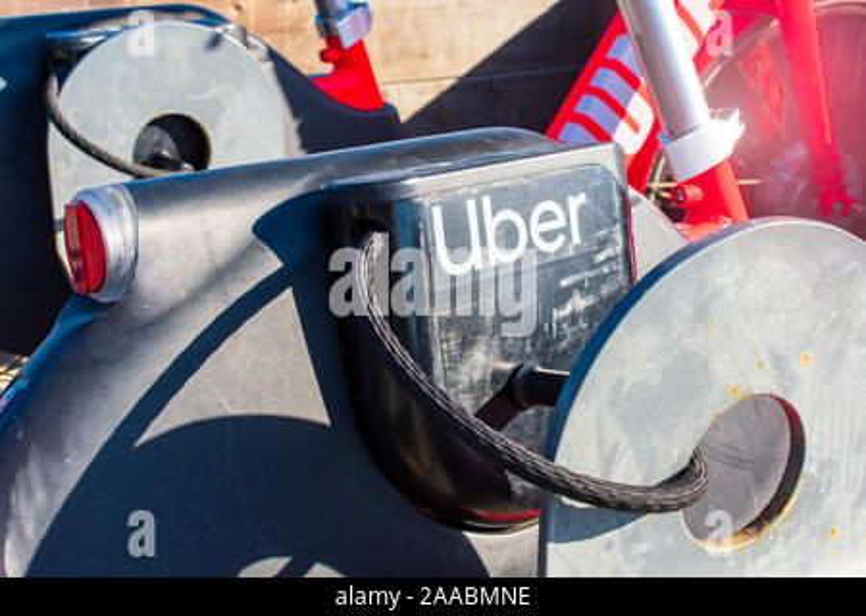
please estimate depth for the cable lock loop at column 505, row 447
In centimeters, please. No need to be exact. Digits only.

92

